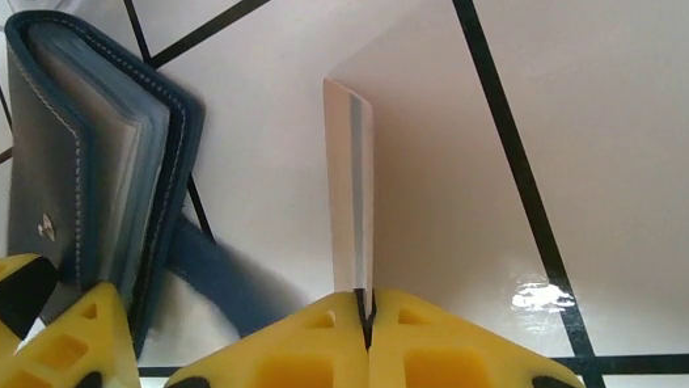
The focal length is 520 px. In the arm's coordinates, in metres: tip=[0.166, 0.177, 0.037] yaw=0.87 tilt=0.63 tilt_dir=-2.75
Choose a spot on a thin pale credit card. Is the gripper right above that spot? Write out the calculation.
Thin pale credit card: at (351, 192)
Spot straight below the gripper: (438, 261)
Error right in the image ≈ -0.022 m
Error up in the image ≈ 0.014 m
Image right, in the arm's axes = (cos(yaw), sin(yaw)) = (cos(0.87), sin(0.87)) = (0.645, 0.764)
Image up, in the arm's axes = (-sin(yaw), cos(yaw)) = (-0.764, 0.645)
Move = error right × image right + error up × image up = -0.022 × (0.645, 0.764) + 0.014 × (-0.764, 0.645) = (-0.025, -0.008) m
New position = tip + move = (0.166, 0.177) + (-0.025, -0.008) = (0.141, 0.169) m
Distance to move = √((-0.025)² + (-0.008)²) = 0.026 m
Lined up (within 0.02 m)? 0.026 ≥ 0.02, so no
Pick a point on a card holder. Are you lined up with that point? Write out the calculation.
Card holder: at (94, 165)
Spot straight below the gripper: (438, 261)
Error right in the image ≈ -0.090 m
Error up in the image ≈ 0.017 m
Image right, in the arm's axes = (cos(yaw), sin(yaw)) = (cos(0.87), sin(0.87)) = (0.645, 0.764)
Image up, in the arm's axes = (-sin(yaw), cos(yaw)) = (-0.764, 0.645)
Move = error right × image right + error up × image up = -0.090 × (0.645, 0.764) + 0.017 × (-0.764, 0.645) = (-0.071, -0.058) m
New position = tip + move = (0.166, 0.177) + (-0.071, -0.058) = (0.095, 0.119) m
Distance to move = √((-0.071)² + (-0.058)²) = 0.092 m
Lined up (within 0.02 m)? 0.092 ≥ 0.02, so no
